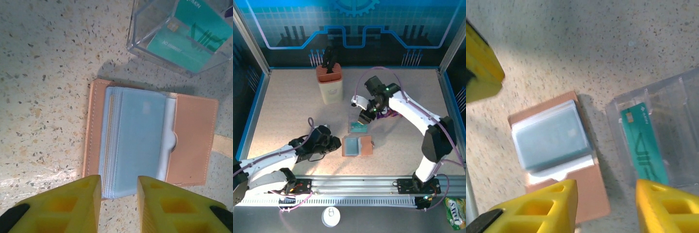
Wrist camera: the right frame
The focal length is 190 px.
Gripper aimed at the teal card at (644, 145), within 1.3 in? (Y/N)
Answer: N
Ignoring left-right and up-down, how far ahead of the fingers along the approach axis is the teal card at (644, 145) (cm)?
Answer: 9.9 cm
